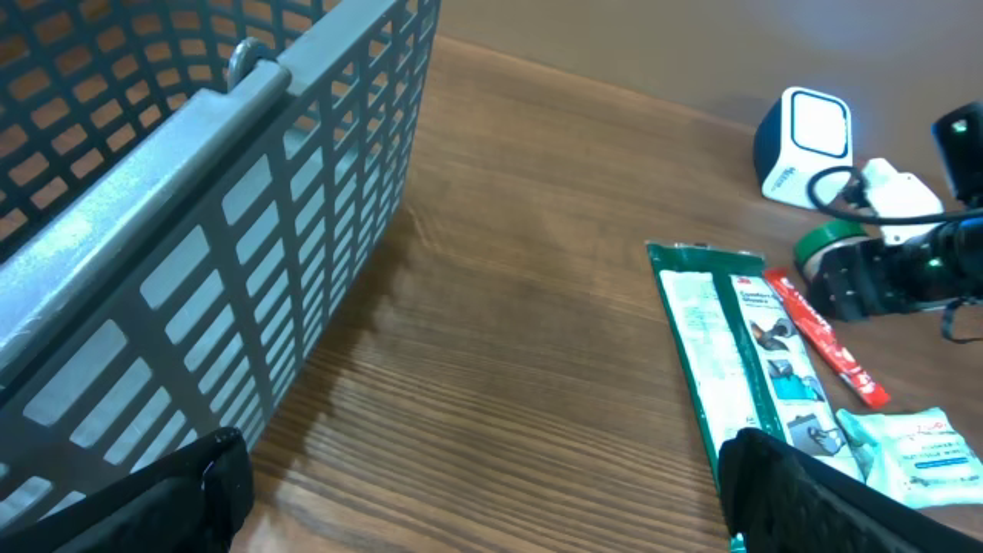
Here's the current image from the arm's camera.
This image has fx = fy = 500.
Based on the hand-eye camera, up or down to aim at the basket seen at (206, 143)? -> Up.
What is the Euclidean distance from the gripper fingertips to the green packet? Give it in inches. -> 16.0 inches.
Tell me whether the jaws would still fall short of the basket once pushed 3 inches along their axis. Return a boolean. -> False
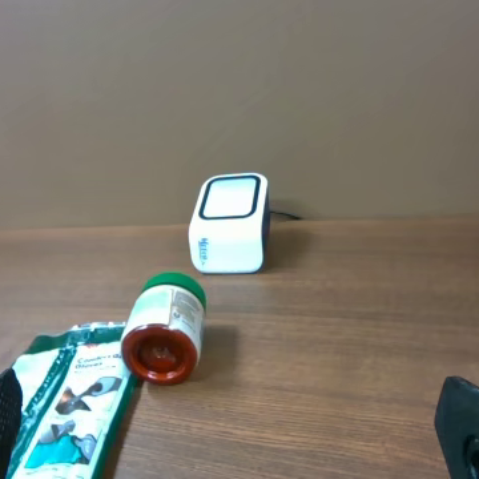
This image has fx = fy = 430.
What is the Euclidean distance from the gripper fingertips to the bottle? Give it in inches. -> 9.8 inches.
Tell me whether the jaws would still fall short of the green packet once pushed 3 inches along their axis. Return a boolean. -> True
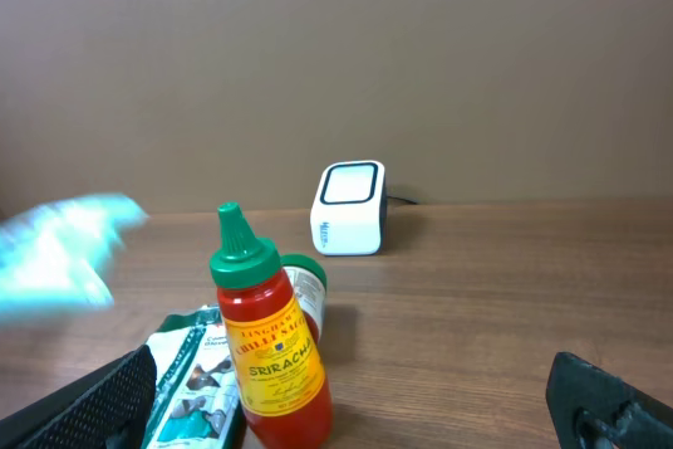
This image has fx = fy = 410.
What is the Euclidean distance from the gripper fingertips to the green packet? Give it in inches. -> 10.4 inches.
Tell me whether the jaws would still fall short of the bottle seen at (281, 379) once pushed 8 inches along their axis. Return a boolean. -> False
